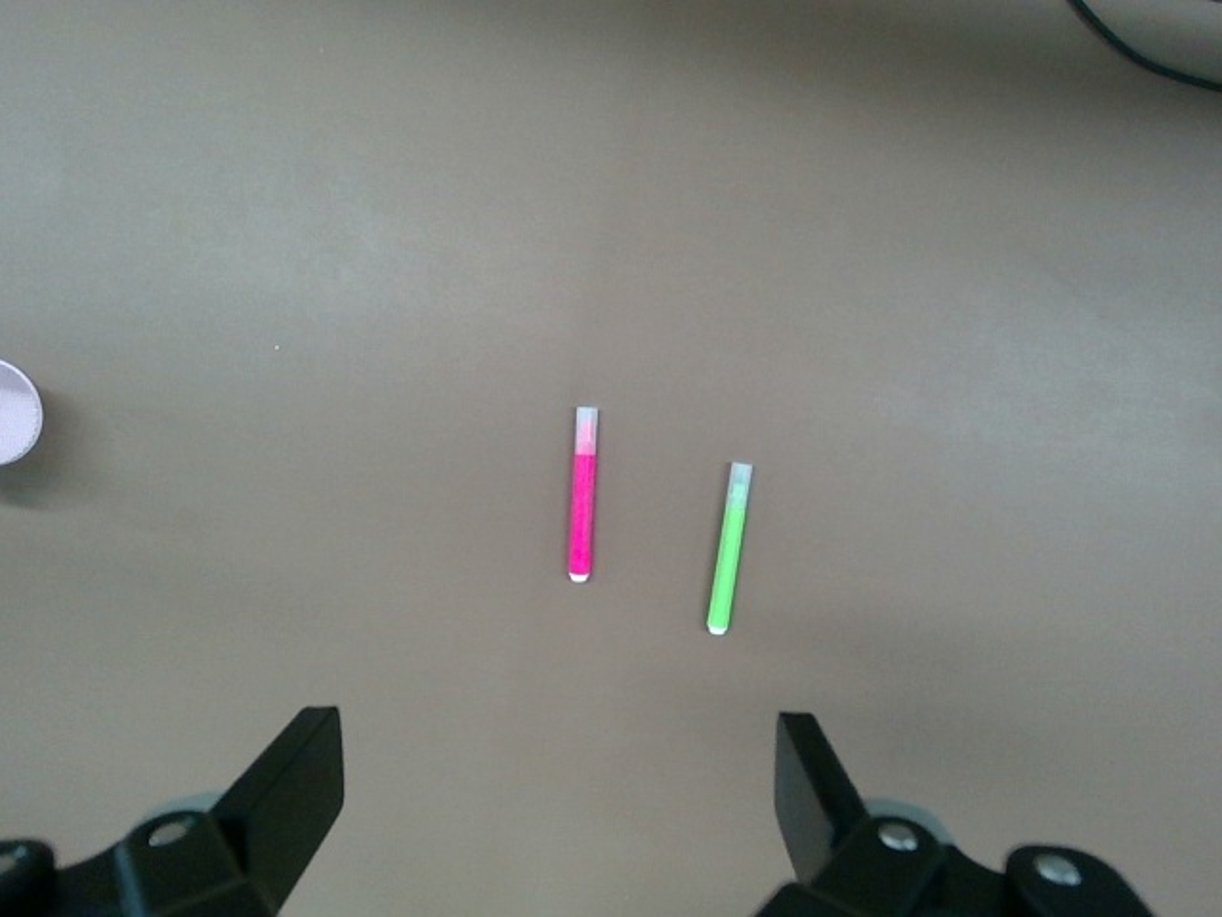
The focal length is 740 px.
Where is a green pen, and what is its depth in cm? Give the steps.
Pixel: (739, 472)
Endpoints: (716, 635), (742, 463)
Apparent span = √((742 - 716)² + (635 - 463)²) = 174 px
True span ≈ 13.2 cm
Depth = focal length × true span / apparent span = 740 × 13.2 / 174 = 56.1 cm
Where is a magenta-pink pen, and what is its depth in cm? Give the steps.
Pixel: (587, 415)
Endpoints: (579, 581), (587, 408)
Apparent span = √((587 - 579)² + (581 - 408)²) = 173 px
True span ≈ 13.2 cm
Depth = focal length × true span / apparent span = 740 × 13.2 / 173 = 56.5 cm
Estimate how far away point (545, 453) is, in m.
0.563
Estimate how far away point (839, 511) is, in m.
0.565
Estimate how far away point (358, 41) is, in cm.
54.2
